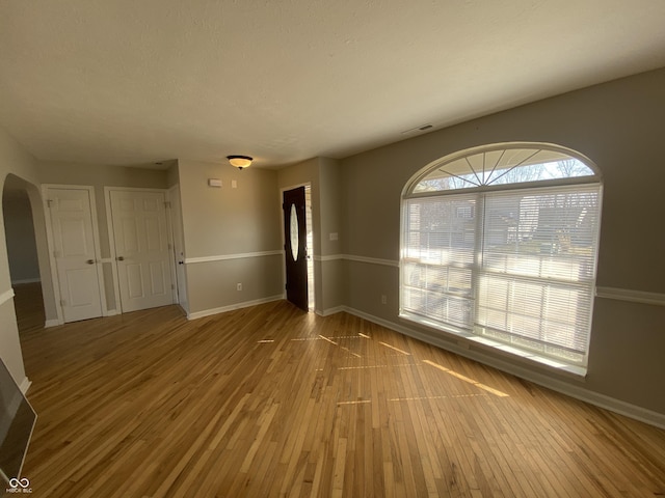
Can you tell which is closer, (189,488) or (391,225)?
(189,488)

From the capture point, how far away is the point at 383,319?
391 centimetres

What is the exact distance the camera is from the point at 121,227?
4535 millimetres

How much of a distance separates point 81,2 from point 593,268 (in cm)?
353

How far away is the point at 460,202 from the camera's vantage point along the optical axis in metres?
2.94

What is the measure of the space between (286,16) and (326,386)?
105 inches

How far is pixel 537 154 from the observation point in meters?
2.42

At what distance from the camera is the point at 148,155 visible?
3.75m

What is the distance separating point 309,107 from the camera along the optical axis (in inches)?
91.4

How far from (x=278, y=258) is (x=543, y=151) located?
13.8 ft

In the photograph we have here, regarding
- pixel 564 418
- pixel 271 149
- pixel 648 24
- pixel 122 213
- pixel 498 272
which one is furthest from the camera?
pixel 122 213

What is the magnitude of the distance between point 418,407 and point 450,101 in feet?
8.32

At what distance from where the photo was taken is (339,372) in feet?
8.88

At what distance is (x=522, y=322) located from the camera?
259cm

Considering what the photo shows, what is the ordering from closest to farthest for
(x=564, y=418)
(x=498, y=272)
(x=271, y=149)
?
(x=564, y=418) → (x=498, y=272) → (x=271, y=149)

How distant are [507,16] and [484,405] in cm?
258

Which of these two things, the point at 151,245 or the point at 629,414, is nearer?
the point at 629,414

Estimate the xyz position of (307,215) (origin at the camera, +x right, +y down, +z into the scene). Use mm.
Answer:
(-421, -559, 4504)

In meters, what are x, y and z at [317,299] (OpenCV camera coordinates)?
(-0.24, 0.82, 4.41)

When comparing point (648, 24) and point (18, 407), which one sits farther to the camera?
point (18, 407)

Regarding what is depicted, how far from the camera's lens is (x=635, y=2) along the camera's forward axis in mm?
1280

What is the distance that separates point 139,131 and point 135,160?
1.57 metres

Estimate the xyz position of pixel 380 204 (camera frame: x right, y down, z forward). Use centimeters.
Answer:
(67, -61, 375)
